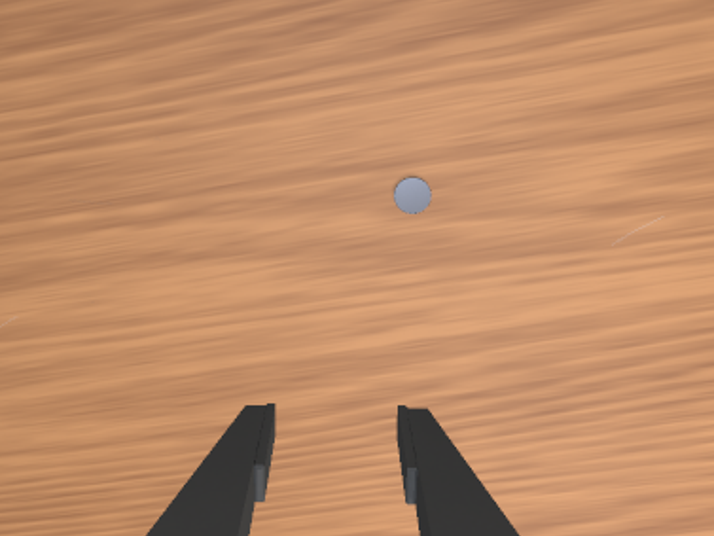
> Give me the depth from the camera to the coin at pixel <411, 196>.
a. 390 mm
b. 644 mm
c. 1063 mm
a
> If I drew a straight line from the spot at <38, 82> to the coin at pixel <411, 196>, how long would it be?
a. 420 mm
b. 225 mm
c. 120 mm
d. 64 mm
b
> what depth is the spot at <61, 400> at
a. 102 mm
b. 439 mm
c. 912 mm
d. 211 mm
b
